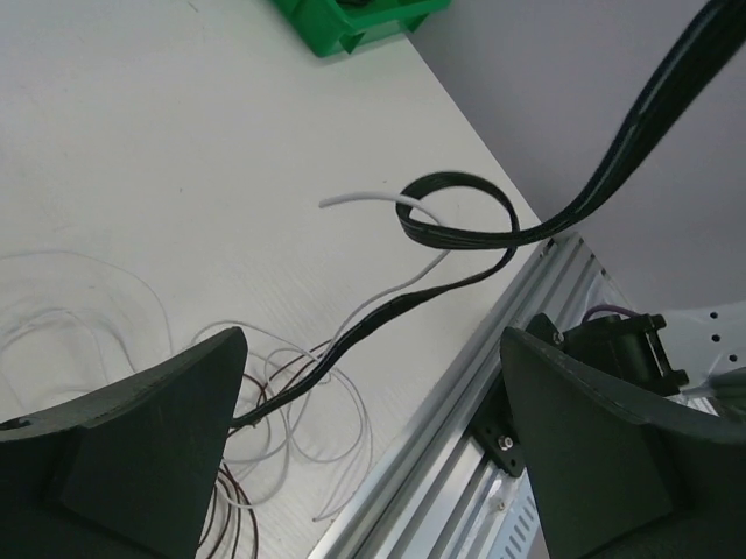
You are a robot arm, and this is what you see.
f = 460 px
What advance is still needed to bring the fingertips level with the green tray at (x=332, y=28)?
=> 41.4 centimetres
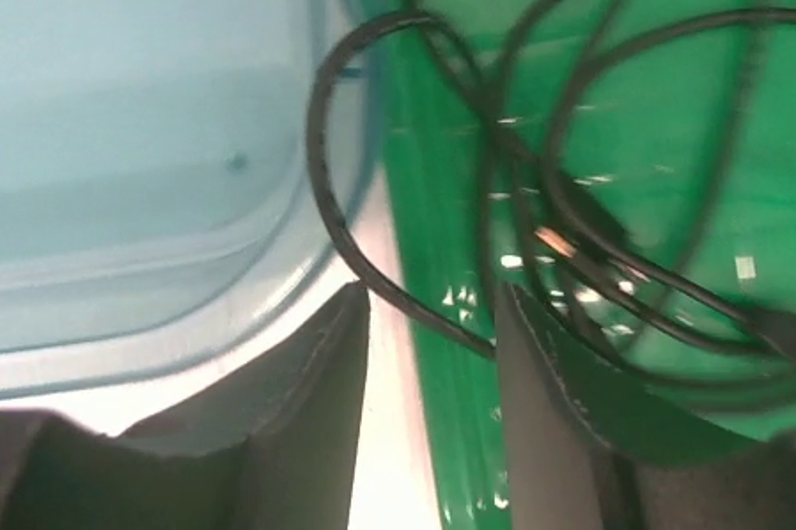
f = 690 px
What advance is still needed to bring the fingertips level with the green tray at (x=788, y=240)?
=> 8.3 centimetres
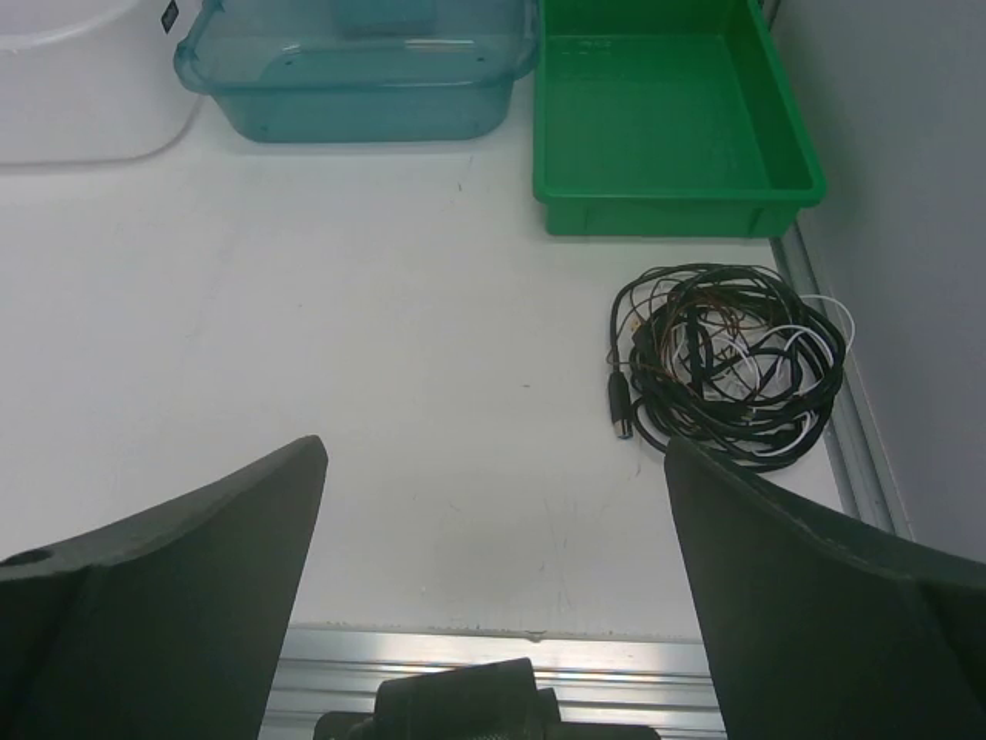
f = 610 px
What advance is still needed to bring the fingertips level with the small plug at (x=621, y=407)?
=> 19.6 centimetres
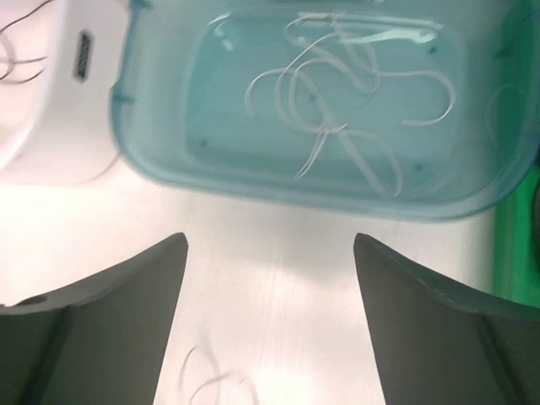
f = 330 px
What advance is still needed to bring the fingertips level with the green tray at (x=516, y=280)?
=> 4.2 centimetres
